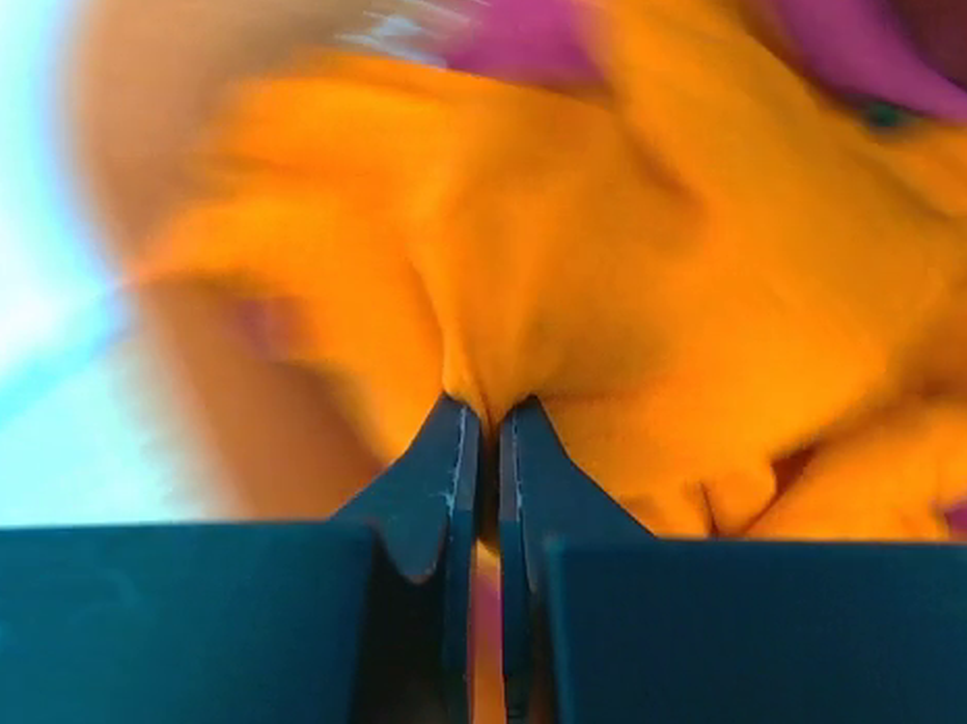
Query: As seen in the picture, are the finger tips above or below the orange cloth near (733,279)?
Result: In the picture, the finger tips are below the orange cloth near (733,279).
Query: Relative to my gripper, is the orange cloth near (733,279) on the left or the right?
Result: From the hand's current position, the orange cloth near (733,279) is to the right.
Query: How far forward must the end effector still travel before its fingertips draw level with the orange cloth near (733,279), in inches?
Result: Only counting the approach direction, the orange cloth near (733,279) is forward of the fingertip plane by 2.4 in.
